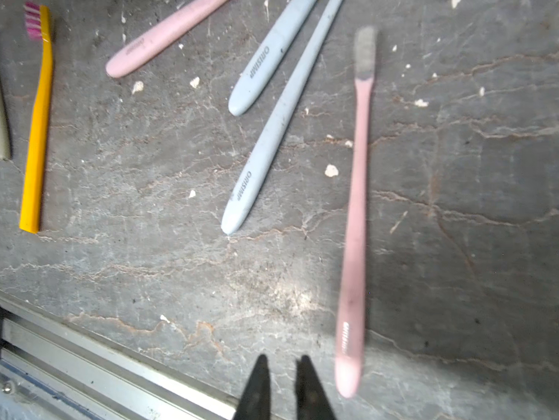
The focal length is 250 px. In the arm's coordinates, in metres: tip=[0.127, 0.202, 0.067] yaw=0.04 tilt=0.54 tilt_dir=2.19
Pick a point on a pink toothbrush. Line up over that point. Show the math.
Pink toothbrush: pixel (350, 314)
Where the gripper would land: (288, 365)
Gap right in the picture: about 0.019 m
Gap up in the picture: about 0.000 m
Picture right, in the arm's axes = (cos(yaw), sin(yaw)) = (cos(0.04), sin(0.04)) = (0.999, 0.040)
Picture up, in the arm's axes = (-sin(yaw), cos(yaw)) = (-0.040, 0.999)
Move = gap right * picture right + gap up * picture up = 0.019 * (0.999, 0.040) + 0.000 * (-0.040, 0.999) = (0.019, 0.001) m
Target = tip + move = (0.127, 0.202) + (0.019, 0.001) = (0.146, 0.203) m
Length of the move = sqrt(0.019^2 + 0.001^2) = 0.019 m
Already lined up (within 0.02 m)? 0.019 < 0.02, so yes
